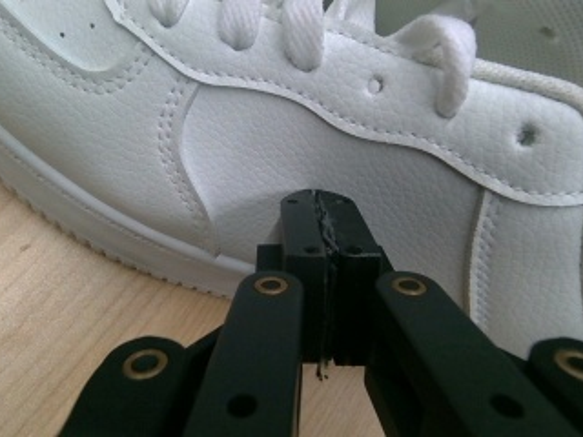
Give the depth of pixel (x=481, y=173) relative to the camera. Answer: Around 0.097 metres
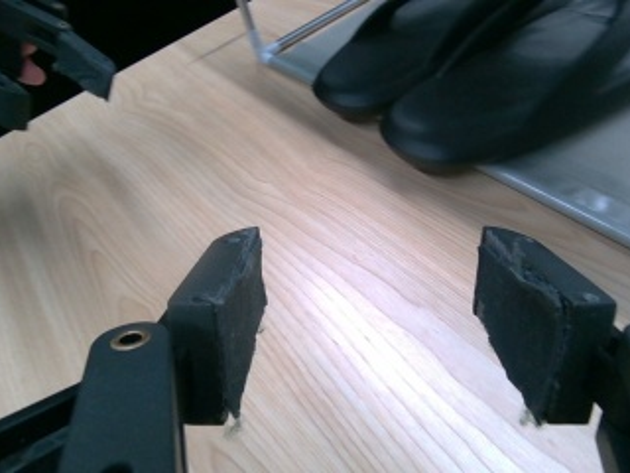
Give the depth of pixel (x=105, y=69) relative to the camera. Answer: Around 0.266 metres
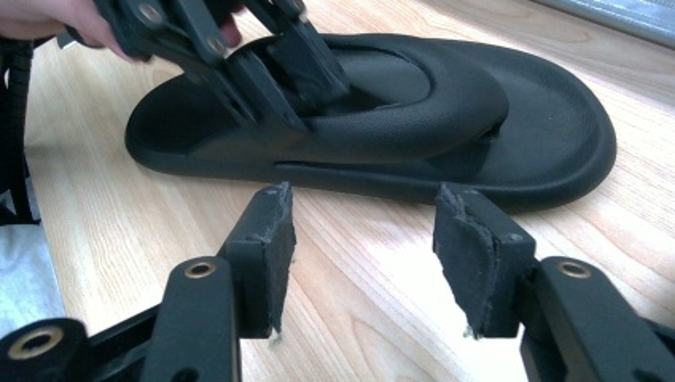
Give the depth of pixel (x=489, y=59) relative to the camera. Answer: Around 0.208 metres
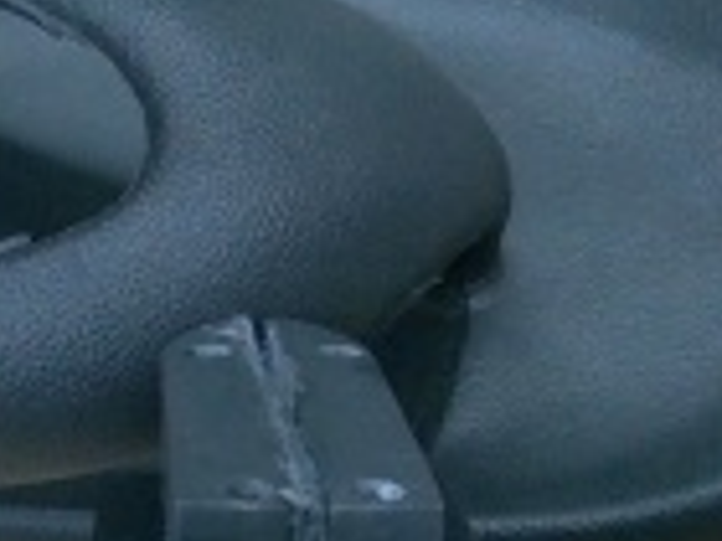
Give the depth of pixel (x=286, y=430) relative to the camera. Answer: Around 0.087 metres
